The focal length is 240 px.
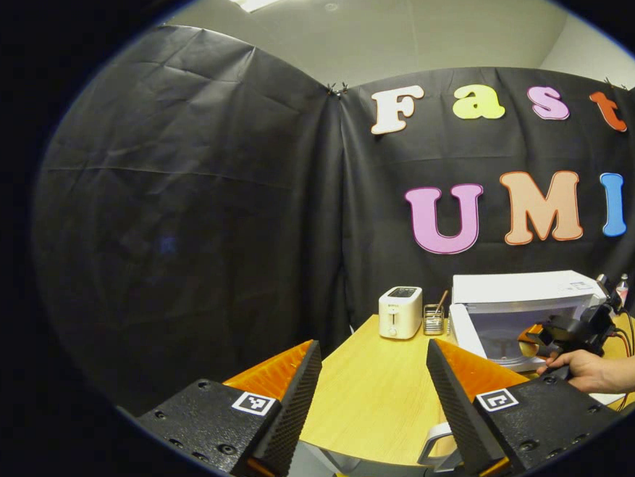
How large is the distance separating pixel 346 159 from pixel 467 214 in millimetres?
679

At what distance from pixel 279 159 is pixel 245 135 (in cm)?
17.6

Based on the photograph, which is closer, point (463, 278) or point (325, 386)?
point (325, 386)

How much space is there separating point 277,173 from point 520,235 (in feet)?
3.151

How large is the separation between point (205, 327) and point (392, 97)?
138.5 cm

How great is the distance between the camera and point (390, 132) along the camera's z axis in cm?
98.8

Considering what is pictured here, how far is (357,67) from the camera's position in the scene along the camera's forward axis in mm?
1125

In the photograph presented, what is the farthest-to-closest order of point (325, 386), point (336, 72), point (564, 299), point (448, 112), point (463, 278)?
point (336, 72) → point (448, 112) → point (463, 278) → point (325, 386) → point (564, 299)

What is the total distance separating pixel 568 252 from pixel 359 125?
4.004 feet

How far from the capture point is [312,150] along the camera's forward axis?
38.41 inches

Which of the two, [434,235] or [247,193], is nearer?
[247,193]

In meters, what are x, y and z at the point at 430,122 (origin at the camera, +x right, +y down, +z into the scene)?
(0.489, -0.624, 0.854)

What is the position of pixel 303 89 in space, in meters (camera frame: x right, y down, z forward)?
(-0.124, -0.825, 0.928)

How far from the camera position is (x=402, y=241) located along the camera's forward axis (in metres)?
0.950

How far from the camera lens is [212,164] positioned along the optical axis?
0.611m

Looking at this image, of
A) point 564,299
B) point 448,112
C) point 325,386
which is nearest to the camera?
point 564,299

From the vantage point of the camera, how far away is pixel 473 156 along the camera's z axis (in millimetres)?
737

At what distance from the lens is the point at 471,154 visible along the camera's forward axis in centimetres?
74.3

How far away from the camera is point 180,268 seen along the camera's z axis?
53.3 centimetres

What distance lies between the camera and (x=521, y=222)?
24.15 inches

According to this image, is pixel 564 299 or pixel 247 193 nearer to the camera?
pixel 564 299

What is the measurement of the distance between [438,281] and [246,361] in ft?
2.666

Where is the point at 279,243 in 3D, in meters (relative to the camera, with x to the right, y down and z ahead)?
(-0.135, 0.019, 0.816)
